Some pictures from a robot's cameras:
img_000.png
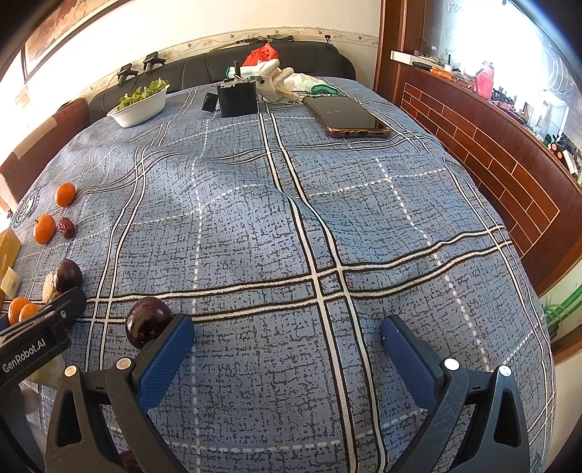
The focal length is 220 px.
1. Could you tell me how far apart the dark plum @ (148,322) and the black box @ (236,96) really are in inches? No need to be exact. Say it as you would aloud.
Twelve inches
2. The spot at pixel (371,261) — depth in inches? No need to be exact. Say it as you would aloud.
Five inches
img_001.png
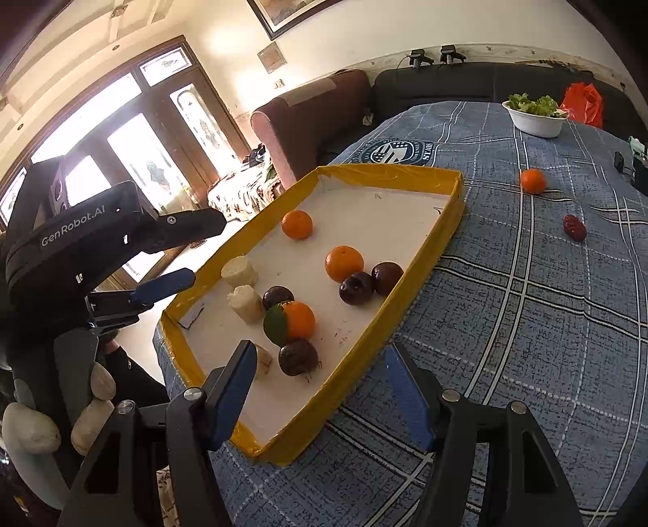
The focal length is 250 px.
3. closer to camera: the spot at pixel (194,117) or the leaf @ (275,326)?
The leaf @ (275,326)
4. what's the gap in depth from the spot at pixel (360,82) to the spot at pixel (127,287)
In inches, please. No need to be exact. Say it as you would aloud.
Thirty-nine inches
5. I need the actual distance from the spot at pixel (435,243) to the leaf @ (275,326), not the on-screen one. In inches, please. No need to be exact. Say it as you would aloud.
Six inches
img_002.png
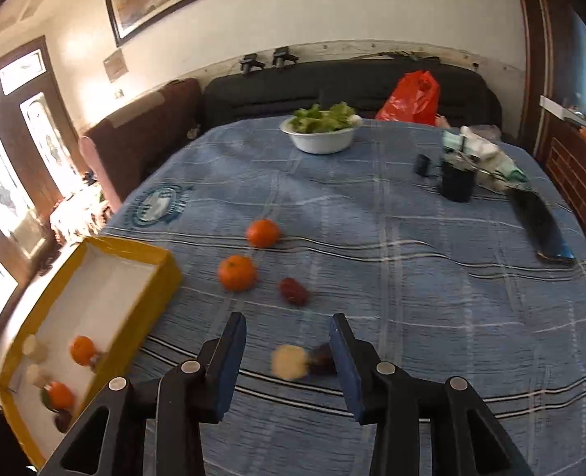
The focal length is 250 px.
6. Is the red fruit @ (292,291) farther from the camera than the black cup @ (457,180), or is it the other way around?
The black cup
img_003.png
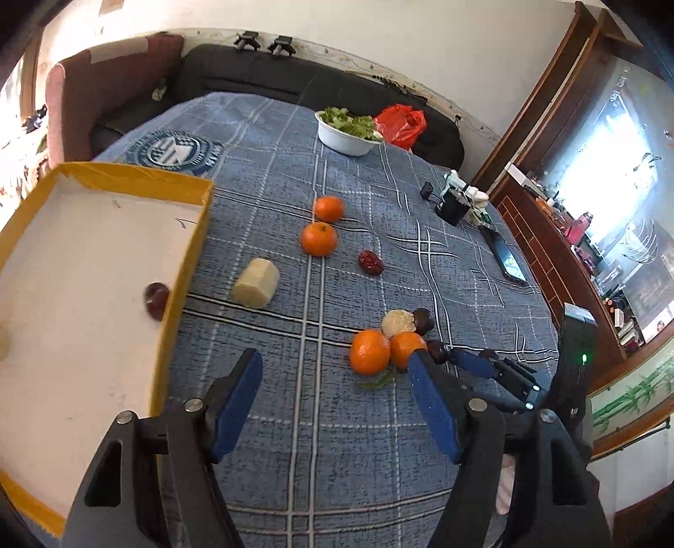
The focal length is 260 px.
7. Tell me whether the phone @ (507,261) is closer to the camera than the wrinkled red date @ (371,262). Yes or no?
No
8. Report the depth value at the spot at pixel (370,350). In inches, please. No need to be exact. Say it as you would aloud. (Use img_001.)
Six inches
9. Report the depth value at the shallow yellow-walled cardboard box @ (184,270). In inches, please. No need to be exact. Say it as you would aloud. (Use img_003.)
Six inches
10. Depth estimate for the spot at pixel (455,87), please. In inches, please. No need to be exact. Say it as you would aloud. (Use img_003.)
Forty-eight inches
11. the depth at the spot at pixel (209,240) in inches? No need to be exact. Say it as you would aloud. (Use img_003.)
Nine inches
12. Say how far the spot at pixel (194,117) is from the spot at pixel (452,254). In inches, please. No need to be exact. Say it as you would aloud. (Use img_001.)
One hundred thirty-three inches
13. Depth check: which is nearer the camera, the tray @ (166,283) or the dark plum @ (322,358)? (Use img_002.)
The dark plum
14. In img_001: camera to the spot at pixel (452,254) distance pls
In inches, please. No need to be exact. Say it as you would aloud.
Eight inches
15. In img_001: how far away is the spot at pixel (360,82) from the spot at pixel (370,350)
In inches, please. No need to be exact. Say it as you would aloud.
Seventy-six inches
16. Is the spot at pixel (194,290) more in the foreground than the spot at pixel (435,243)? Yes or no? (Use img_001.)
No
